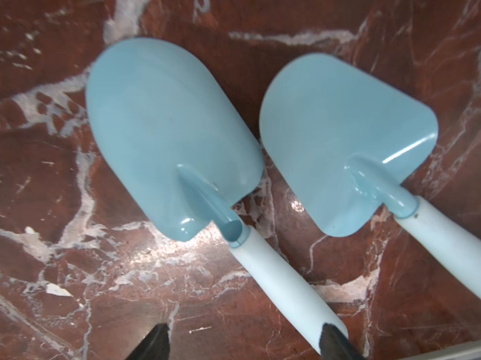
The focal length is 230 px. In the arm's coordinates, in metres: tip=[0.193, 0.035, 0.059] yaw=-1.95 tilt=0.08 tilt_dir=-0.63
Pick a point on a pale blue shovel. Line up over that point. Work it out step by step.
Pale blue shovel: at (348, 135)
Going straight down, the gripper lands at: (244, 275)
Error right in the picture ≈ 0.051 m
Error up in the picture ≈ 0.070 m
Picture right, in the arm's axes = (cos(yaw), sin(yaw)) = (cos(-1.95), sin(-1.95)) = (-0.370, -0.929)
Picture up, in the arm's axes = (-sin(yaw), cos(yaw)) = (0.929, -0.370)
Move = error right · picture right + error up · picture up = 0.051 · (-0.370, -0.929) + 0.070 · (0.929, -0.370) = (0.046, -0.073) m
New position = tip + move = (0.193, 0.035) + (0.046, -0.073) = (0.239, -0.038) m
Distance to move = √(0.046² + (-0.073)²) = 0.086 m
Already lined up (within 0.02 m)? 0.086 ≥ 0.02, so no
